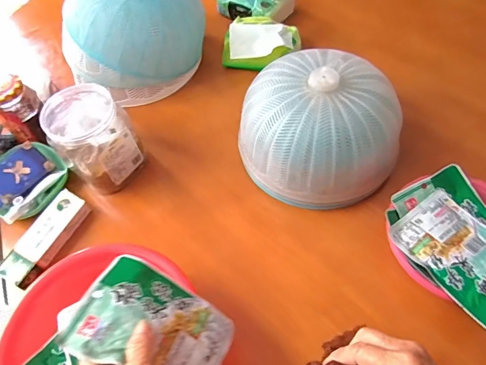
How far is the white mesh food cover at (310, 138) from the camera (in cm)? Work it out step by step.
Edges: (239, 126), (402, 126)
True span ~ 24.3 cm
Span in pixels = 402 - 239 = 163 px
Focal length ~ 400 px
Distance from the camera = focal length * true span / span in pixels = 400 * 24.3 / 163 = 59.6 cm
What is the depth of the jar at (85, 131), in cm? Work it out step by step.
Edges: (54, 93), (129, 177)
True span ~ 17.0 cm
Span in pixels = sqrt((129 - 54)**2 + (177 - 93)**2) = 113 px
Distance from the camera = focal length * true span / span in pixels = 400 * 17.0 / 113 = 60.2 cm
